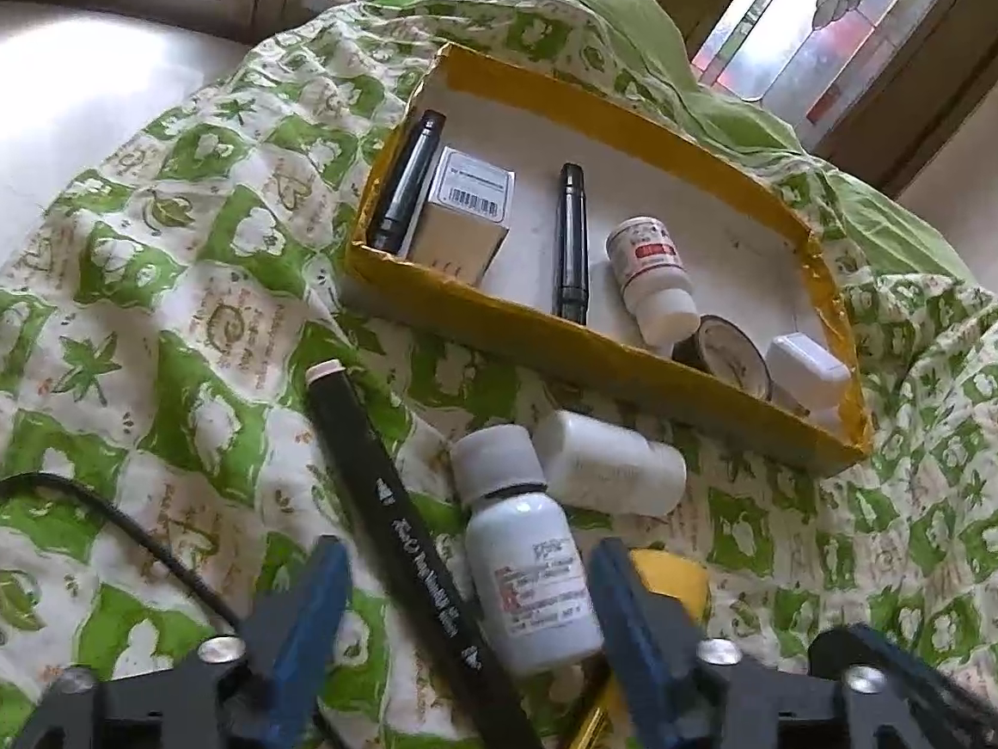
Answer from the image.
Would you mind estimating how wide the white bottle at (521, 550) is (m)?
0.033 meters.
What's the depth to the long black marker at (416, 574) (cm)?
14.7 centimeters.
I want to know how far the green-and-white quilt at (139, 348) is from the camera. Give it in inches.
5.4 inches.
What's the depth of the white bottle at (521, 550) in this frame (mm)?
153 millimeters.
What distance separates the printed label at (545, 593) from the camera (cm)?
14.7 centimeters.
